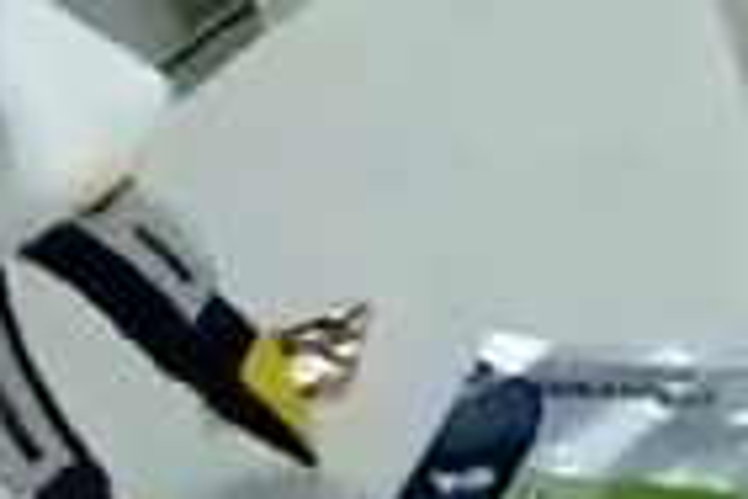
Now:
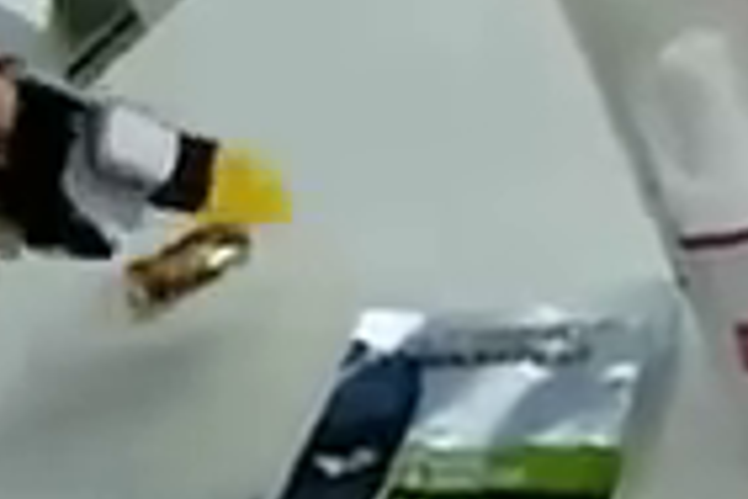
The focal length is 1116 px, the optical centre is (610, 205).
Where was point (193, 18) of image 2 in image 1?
[318, 22]
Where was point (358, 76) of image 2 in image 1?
[491, 97]
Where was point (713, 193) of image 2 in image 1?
out of view
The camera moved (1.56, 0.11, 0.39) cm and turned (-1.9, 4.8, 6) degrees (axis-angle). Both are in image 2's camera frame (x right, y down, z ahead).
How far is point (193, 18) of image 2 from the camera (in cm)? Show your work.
Match in image 1: (318, 22)
Lens distortion: too large to triangulate
Depth by eye: about 85.0 cm
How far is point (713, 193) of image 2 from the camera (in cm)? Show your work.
Match in image 1: out of view, so can't triangulate
Depth by eye: about 22.1 cm
